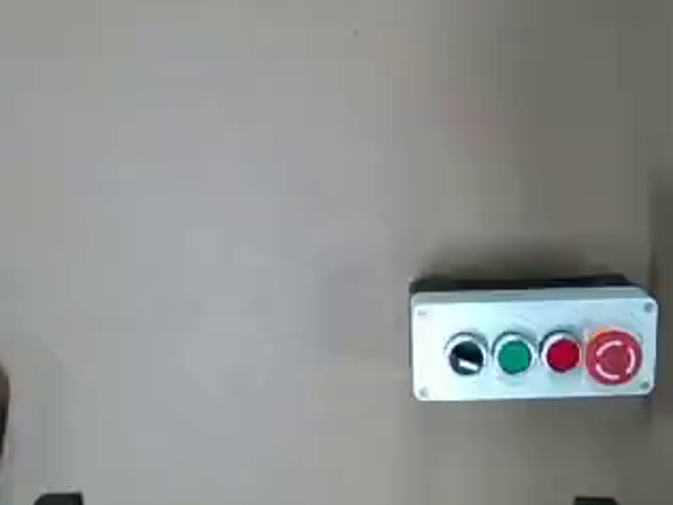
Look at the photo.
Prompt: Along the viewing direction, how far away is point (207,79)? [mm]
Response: 612 mm.

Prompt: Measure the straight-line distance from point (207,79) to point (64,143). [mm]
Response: 119 mm.

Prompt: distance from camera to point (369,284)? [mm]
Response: 638 mm.

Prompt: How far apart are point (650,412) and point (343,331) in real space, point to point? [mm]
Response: 253 mm.

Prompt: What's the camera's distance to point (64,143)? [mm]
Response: 628 mm.

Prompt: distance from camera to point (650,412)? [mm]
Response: 647 mm.

